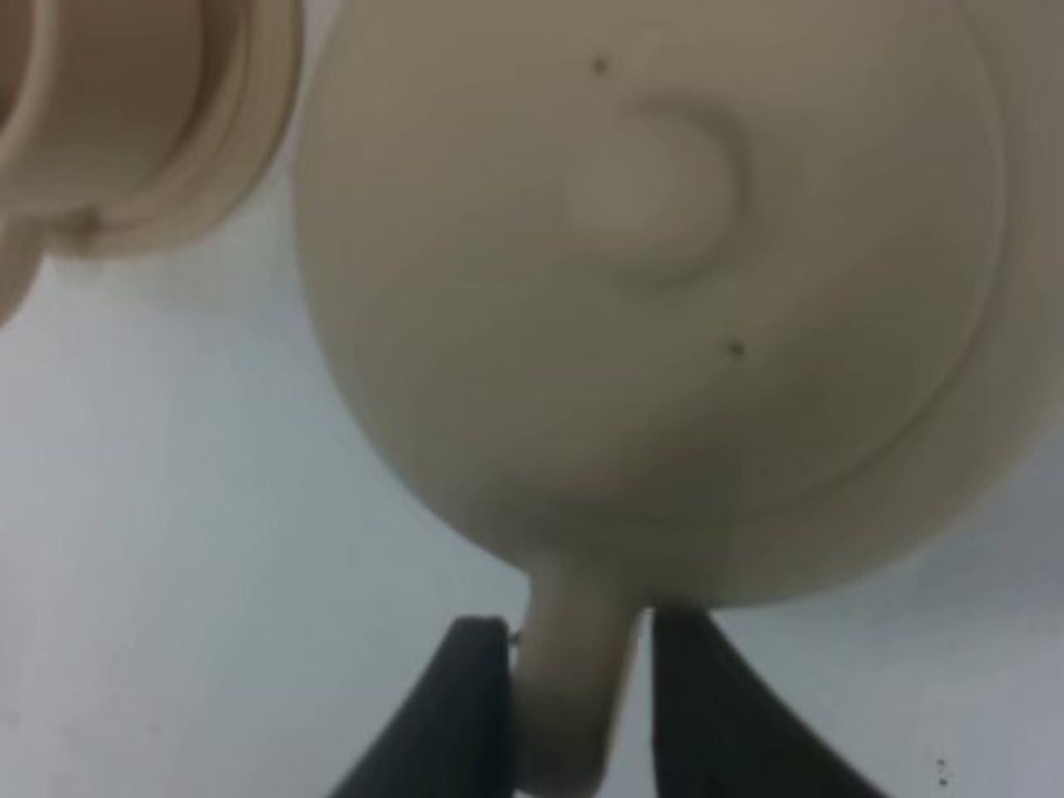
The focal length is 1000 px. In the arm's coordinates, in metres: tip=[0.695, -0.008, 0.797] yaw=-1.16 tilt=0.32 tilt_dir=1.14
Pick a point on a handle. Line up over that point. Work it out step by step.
Handle: pixel (574, 655)
Spot straight below the gripper: (568, 661)
Offset right in the picture ≈ 0.001 m
Offset up in the picture ≈ 0.003 m
Picture right, in the arm's axes = (cos(yaw), sin(yaw)) = (cos(-1.16), sin(-1.16)) = (0.399, -0.917)
Picture up, in the arm's axes = (-sin(yaw), cos(yaw)) = (0.917, 0.399)
Move = offset right * picture right + offset up * picture up = 0.001 * (0.399, -0.917) + 0.003 * (0.917, 0.399) = (0.003, 0.000) m
Goal = tip + move = (0.695, -0.008) + (0.003, 0.000) = (0.698, -0.008) m
Length of the move = sqrt(0.003^2 + 0.000^2) = 0.003 m
Lined up to begin with (within 0.02 m)? 0.003 < 0.02, so yes
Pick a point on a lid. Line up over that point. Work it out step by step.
Lid: pixel (652, 258)
Spot straight below the gripper: (568, 661)
Offset right in the picture ≈ 0.009 m
Offset up in the picture ≈ 0.048 m
Picture right, in the arm's axes = (cos(yaw), sin(yaw)) = (cos(-1.16), sin(-1.16)) = (0.399, -0.917)
Picture up, in the arm's axes = (-sin(yaw), cos(yaw)) = (0.917, 0.399)
Move = offset right * picture right + offset up * picture up = 0.009 * (0.399, -0.917) + 0.048 * (0.917, 0.399) = (0.048, 0.011) m
Goal = tip + move = (0.695, -0.008) + (0.048, 0.011) = (0.743, 0.003) m
Length of the move = sqrt(0.048^2 + 0.011^2) = 0.049 m
Lined up to begin with (within 0.02 m)? 0.049 >= 0.02, so no
